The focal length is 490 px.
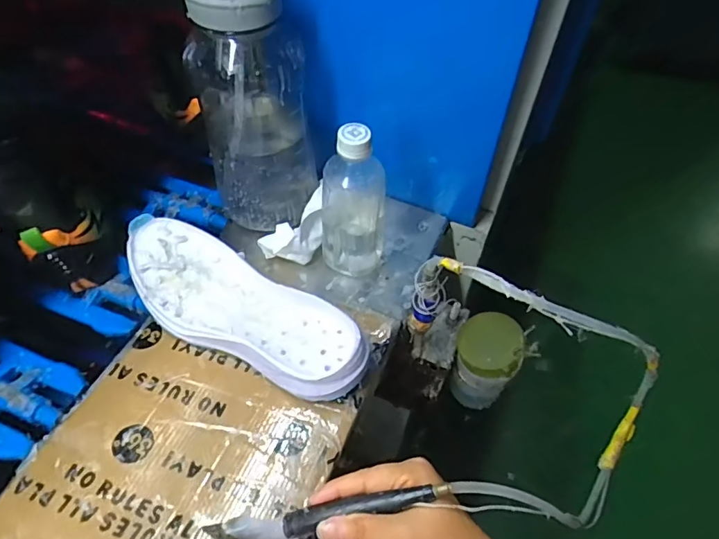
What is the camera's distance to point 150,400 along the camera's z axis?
46.5cm

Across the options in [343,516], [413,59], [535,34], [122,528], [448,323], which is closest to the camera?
[343,516]

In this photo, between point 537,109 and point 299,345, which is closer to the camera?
point 299,345

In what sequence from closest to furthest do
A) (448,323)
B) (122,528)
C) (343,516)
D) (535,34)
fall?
(343,516) → (122,528) → (535,34) → (448,323)

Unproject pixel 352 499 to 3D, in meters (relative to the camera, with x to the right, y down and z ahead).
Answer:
(-0.004, 0.151, 0.324)

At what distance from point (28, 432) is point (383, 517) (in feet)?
1.239

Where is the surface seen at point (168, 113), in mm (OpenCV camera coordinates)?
(-273, -225, 725)

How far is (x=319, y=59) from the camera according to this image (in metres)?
0.532

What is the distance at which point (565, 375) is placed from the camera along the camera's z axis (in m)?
1.333

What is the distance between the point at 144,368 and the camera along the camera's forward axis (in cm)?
48.4

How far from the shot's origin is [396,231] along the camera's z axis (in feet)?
1.997

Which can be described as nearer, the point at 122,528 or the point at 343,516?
the point at 343,516

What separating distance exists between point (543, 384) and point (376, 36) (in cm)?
112.6

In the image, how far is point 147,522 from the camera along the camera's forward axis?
15.91 inches

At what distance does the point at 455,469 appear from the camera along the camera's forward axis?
1.271 meters

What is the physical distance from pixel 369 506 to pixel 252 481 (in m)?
0.146

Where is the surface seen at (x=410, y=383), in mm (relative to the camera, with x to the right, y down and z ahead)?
(66, 147, 632)

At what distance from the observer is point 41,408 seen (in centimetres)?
49.7

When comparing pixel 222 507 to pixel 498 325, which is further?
pixel 498 325

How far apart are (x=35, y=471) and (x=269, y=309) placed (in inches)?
9.19

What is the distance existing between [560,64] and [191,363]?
0.521 m

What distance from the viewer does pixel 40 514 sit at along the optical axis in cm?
40.8

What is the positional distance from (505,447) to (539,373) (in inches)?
8.87
